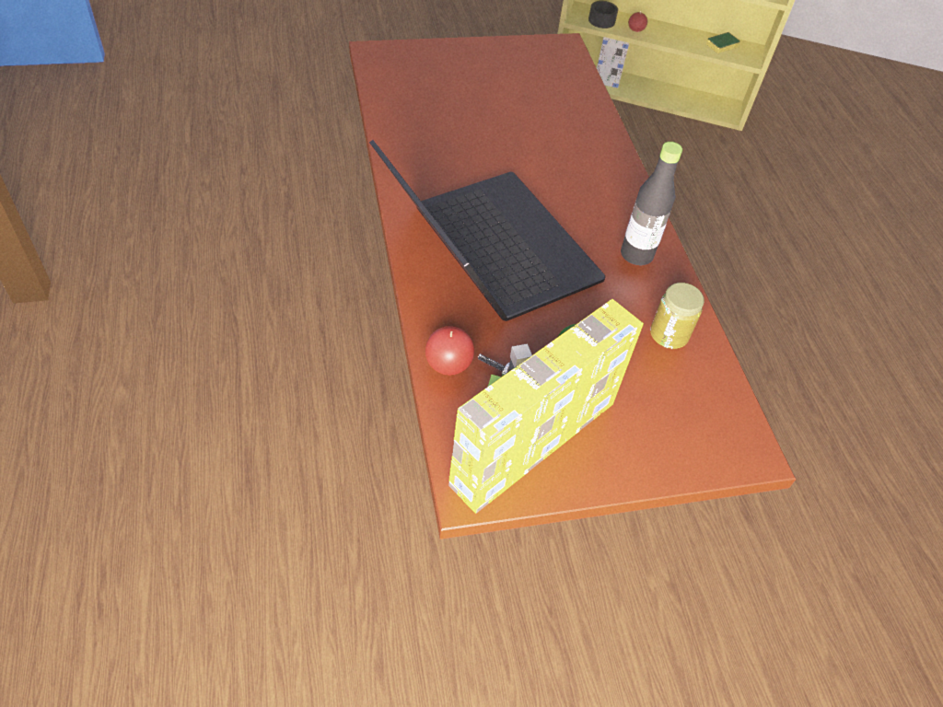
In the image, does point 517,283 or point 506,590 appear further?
point 506,590

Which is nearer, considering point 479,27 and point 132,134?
point 132,134

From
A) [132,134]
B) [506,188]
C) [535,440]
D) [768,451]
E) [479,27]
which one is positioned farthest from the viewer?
[479,27]

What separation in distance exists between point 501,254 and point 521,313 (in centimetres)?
13.0

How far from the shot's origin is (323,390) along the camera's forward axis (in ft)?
7.005

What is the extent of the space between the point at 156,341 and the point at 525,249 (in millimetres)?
1196

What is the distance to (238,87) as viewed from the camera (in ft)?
9.461

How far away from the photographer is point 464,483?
111.4 centimetres

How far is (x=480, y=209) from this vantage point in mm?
1495

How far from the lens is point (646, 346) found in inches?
52.97

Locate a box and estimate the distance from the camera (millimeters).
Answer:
[541,404], 1037 millimeters

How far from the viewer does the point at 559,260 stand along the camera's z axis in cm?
143.4

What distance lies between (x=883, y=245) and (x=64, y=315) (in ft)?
8.035

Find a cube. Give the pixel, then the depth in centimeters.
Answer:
(519, 354), 117.4 centimeters

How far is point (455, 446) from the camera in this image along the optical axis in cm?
107.5

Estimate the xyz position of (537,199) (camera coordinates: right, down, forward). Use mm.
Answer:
(121, -283, 1525)

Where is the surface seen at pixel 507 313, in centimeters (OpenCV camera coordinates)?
(5.9, -6.5, 134.9)

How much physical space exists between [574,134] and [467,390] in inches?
26.63

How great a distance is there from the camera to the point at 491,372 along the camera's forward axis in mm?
1288
